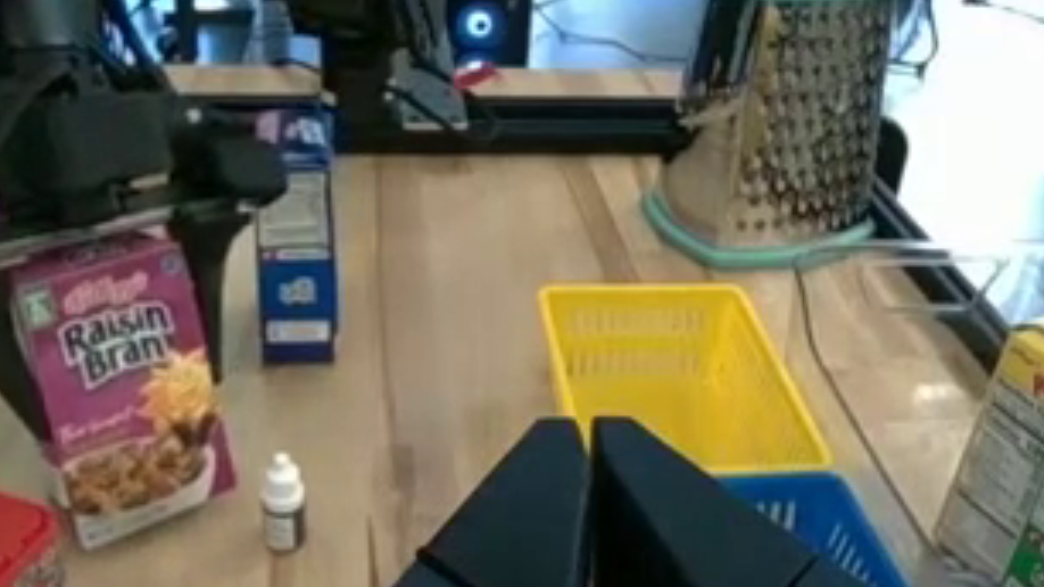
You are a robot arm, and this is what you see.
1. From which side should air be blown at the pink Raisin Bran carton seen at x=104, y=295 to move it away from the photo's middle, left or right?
Right.
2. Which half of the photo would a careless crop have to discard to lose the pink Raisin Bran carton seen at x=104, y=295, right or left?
Left.
